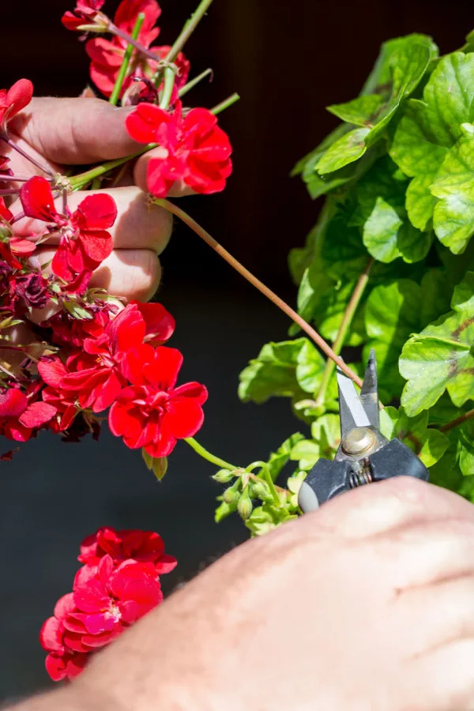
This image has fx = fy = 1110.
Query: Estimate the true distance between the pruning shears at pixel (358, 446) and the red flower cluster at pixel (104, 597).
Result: 14.1 cm
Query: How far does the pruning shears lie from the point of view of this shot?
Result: 48.4 cm
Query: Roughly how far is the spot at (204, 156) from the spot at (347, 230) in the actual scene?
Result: 11.4 cm
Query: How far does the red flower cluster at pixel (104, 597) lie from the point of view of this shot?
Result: 52.1 cm
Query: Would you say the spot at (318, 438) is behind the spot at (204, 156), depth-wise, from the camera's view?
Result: yes
